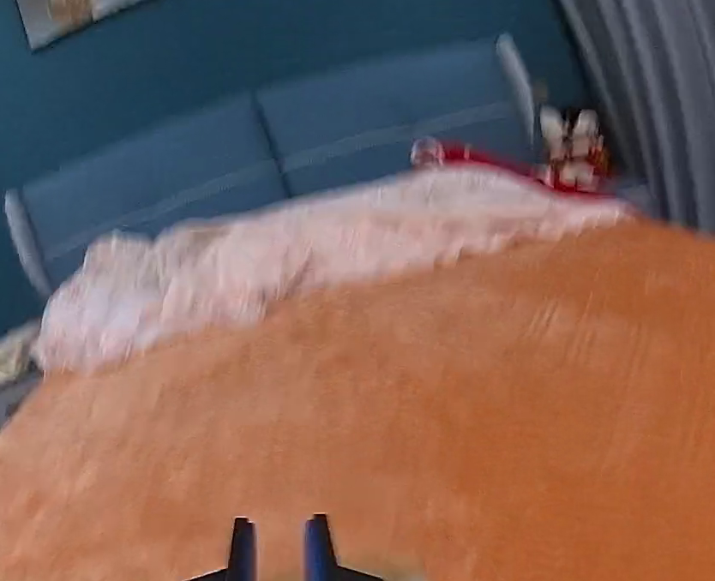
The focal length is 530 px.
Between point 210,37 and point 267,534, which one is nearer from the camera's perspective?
point 267,534

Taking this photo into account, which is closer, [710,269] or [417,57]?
[710,269]

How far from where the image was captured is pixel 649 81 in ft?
5.130

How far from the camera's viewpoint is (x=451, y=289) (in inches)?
42.51

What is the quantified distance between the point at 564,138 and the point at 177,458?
1.850 metres

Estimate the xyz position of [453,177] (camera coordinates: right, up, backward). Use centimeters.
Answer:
(27.4, 32.2, -146.7)

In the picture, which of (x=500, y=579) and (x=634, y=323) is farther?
(x=634, y=323)

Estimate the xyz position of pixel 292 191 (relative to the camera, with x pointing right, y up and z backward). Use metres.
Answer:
(-0.204, 0.329, -1.732)

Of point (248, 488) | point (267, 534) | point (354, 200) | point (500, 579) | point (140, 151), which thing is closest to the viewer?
point (500, 579)

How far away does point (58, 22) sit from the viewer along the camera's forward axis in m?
1.622

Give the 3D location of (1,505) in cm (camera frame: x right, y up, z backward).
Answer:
(-57.0, -32.5, -66.4)

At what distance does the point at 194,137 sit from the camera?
5.535ft

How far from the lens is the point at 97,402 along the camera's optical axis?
99.7cm

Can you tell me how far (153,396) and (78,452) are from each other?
19.5cm

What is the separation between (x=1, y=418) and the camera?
155.4cm

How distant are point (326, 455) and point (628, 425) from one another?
350mm

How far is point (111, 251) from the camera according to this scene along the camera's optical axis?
58.78 inches

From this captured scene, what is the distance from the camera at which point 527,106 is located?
180.1 cm

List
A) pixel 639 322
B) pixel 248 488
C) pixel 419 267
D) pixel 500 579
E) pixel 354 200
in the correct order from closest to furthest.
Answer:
1. pixel 500 579
2. pixel 248 488
3. pixel 639 322
4. pixel 419 267
5. pixel 354 200

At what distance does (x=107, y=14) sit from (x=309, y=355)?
160.3 cm

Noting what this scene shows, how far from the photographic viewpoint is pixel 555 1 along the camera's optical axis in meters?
1.873

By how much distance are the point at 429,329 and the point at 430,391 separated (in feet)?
0.744

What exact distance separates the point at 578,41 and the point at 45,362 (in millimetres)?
2306
